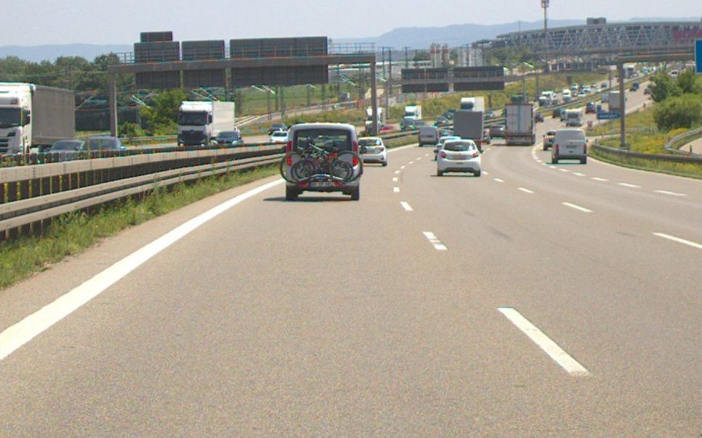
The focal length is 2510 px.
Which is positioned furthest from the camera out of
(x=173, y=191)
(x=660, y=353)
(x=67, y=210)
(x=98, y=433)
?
(x=173, y=191)

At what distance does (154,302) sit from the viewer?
74.6 ft

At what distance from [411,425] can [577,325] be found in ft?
23.7

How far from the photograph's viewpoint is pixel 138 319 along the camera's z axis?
20596 mm

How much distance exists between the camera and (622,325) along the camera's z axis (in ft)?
66.4

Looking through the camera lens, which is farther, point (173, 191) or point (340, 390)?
point (173, 191)

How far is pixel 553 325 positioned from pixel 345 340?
2.09 meters

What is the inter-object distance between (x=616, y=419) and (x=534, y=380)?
6.91ft

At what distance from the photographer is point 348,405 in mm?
14322

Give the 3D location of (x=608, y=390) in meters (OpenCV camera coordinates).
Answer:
(1.56, 1.03, 15.20)

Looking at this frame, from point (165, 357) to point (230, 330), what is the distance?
2.41 meters

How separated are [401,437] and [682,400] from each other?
2550mm

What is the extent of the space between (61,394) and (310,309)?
719cm

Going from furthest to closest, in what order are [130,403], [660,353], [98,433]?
[660,353], [130,403], [98,433]

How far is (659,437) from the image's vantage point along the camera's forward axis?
42.0ft

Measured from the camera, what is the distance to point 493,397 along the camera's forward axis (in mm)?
14622

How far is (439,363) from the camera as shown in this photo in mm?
16984

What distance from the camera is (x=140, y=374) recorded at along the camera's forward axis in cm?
1602

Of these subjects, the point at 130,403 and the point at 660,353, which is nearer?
the point at 130,403

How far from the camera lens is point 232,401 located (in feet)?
47.5

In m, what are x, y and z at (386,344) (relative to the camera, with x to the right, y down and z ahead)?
(0.26, 0.92, 18.35)

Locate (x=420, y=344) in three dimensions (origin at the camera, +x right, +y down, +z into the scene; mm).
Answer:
(512, 921, 18475)

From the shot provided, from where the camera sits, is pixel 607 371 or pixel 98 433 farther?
pixel 607 371
